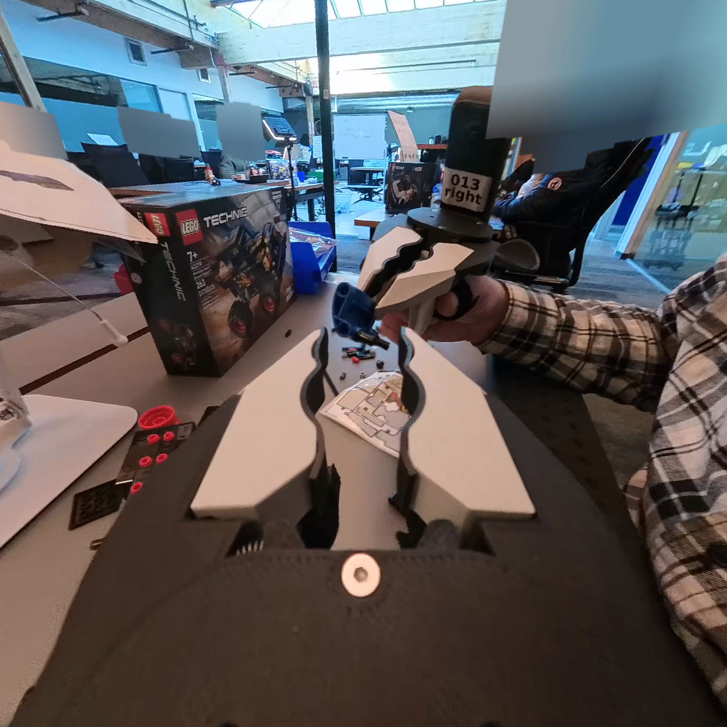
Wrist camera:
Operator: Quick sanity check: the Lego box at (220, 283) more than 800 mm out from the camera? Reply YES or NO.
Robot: NO
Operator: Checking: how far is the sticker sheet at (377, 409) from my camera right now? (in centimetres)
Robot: about 32.7 cm
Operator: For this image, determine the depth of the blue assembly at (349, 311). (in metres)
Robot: about 0.144 m
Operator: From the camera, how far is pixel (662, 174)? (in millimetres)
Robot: about 3000 mm
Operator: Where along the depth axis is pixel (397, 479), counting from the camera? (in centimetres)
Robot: about 26.0 cm
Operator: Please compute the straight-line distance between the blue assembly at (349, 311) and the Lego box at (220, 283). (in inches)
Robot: about 10.8 in
